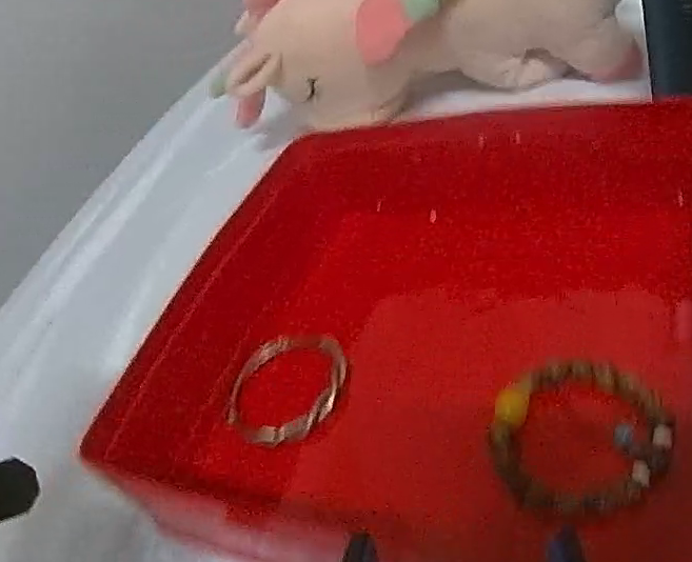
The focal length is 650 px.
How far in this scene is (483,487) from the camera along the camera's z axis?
240mm

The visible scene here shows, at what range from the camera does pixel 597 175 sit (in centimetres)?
31.3

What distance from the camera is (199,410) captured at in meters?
0.323

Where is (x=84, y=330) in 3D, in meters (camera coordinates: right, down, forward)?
(-0.205, 0.032, 0.475)

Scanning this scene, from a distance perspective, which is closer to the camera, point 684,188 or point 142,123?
point 684,188

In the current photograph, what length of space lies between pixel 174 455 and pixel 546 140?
0.800ft

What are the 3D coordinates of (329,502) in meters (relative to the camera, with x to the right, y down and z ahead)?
(-0.009, 0.094, 0.267)

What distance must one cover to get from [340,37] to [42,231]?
1.019m

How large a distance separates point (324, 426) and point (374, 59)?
239 millimetres

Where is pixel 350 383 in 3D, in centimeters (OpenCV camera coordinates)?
(0.2, 5.0, 31.2)

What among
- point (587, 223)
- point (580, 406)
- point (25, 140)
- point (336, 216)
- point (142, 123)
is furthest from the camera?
point (142, 123)

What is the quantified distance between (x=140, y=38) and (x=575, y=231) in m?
1.339

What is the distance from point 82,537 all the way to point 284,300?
17.9 cm

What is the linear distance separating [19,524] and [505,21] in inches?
17.80

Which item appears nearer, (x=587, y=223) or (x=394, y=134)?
(x=587, y=223)

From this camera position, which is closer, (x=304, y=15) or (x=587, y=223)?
(x=587, y=223)

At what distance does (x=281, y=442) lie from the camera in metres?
0.300

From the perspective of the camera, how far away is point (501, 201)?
35.3 centimetres

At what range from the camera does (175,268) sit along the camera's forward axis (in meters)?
0.471

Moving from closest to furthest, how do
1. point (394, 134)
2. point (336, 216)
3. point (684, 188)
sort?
point (684, 188), point (394, 134), point (336, 216)

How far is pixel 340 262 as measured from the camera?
38.9 cm

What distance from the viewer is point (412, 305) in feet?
1.099

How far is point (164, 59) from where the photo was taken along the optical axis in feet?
4.760
